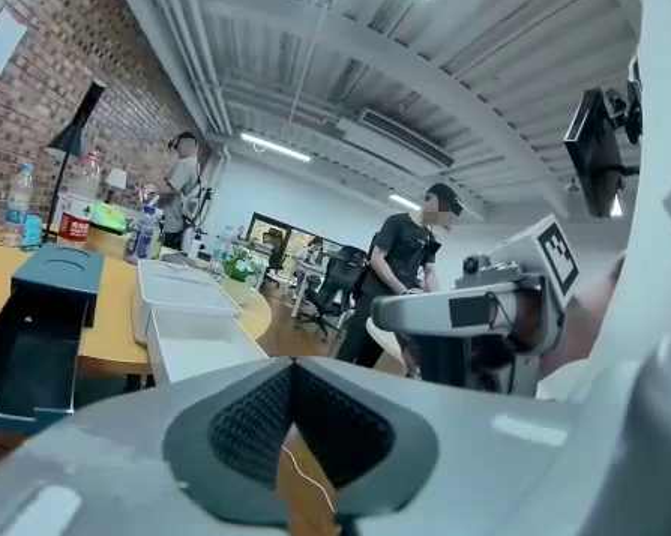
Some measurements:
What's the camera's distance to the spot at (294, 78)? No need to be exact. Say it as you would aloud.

two hundred fifteen centimetres

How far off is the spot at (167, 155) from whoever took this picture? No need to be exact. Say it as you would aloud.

two hundred thirty-one centimetres

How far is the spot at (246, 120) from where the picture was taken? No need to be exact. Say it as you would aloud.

three hundred nineteen centimetres

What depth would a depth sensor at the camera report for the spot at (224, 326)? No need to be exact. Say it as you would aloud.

forty centimetres

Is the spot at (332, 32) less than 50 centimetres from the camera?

no

